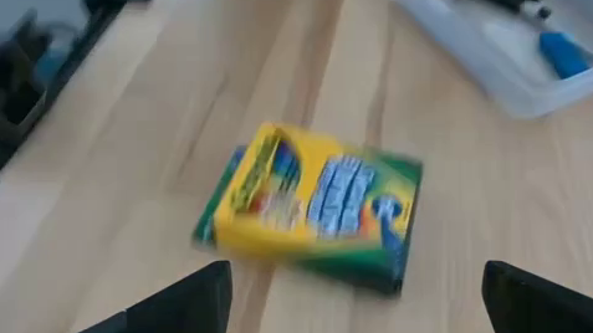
What's the fingertip-to-target distance if the target is the tiny blue eraser at (560, 50)?
1. 604mm 2. 139mm 3. 1261mm 4. 289mm
Answer:
4
What's the fingertip-to-target distance if the target is the yellow-and-green cardboard crayon box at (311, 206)?
1. 64mm 2. 159mm 3. 101mm 4. 251mm
Answer:
3
